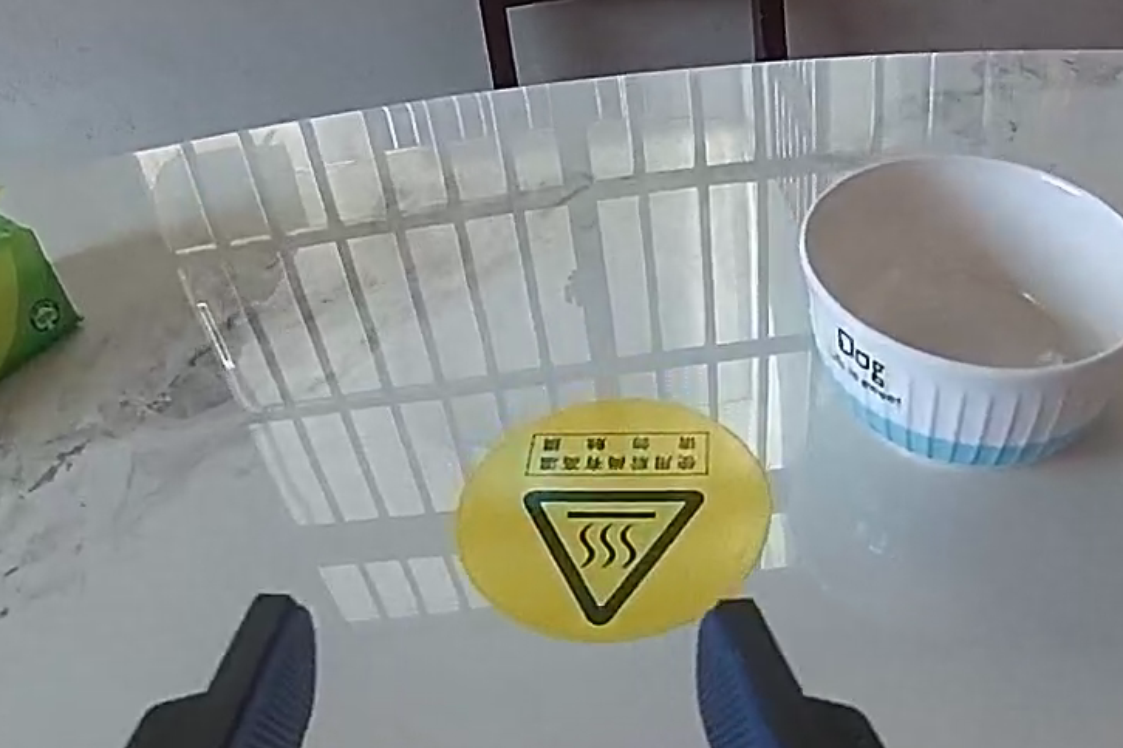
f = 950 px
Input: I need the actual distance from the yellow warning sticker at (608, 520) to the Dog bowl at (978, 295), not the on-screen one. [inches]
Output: 6.3 in
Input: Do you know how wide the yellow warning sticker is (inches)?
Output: 3.8 in
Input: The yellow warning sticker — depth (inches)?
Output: 11.4 in
